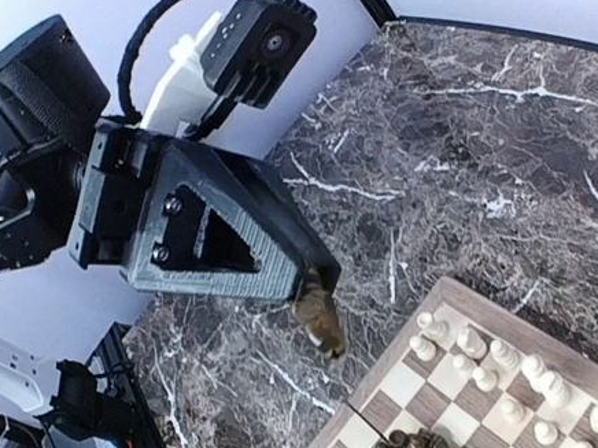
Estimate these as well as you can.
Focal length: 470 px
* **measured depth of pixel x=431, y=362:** 14.4 inches
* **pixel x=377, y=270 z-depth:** 19.1 inches
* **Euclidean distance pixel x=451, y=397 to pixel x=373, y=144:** 13.9 inches
